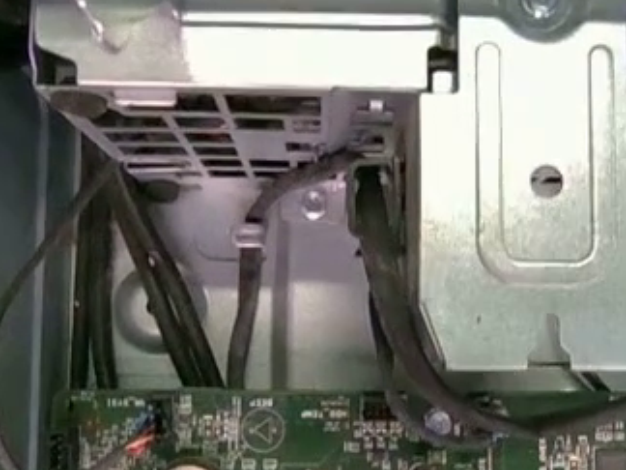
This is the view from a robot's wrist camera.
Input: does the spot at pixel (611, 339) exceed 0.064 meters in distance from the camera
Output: yes
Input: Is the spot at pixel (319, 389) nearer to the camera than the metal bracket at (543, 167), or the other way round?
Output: the metal bracket at (543, 167)
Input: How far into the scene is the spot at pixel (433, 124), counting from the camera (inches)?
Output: 5.8 inches
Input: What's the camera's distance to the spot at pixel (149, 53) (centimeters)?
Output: 14.9 centimeters
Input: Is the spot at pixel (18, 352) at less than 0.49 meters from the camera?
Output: yes
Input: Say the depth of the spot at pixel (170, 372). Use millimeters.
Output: 237 millimeters
